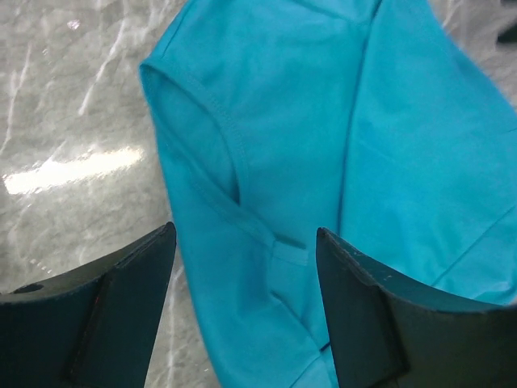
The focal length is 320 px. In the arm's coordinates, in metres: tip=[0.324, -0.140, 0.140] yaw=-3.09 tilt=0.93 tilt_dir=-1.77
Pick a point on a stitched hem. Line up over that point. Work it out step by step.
Stitched hem: at (203, 106)
Where the gripper would land: (205, 218)
Error right in the image ~ -0.003 m
Error up in the image ~ 0.092 m
Image right, in the arm's axes = (cos(yaw), sin(yaw)) = (cos(-3.09), sin(-3.09)) = (-0.999, -0.052)
Image up, in the arm's axes = (-sin(yaw), cos(yaw)) = (0.052, -0.999)
Move = error right * image right + error up * image up = -0.003 * (-0.999, -0.052) + 0.092 * (0.052, -0.999) = (0.008, -0.092) m
Target = tip + move = (0.324, -0.140) + (0.008, -0.092) = (0.332, -0.232) m
Distance to move = sqrt(0.008**2 + (-0.092)**2) = 0.092 m
Lined up before the move (within 0.02 m)? 0.092 >= 0.02, so no
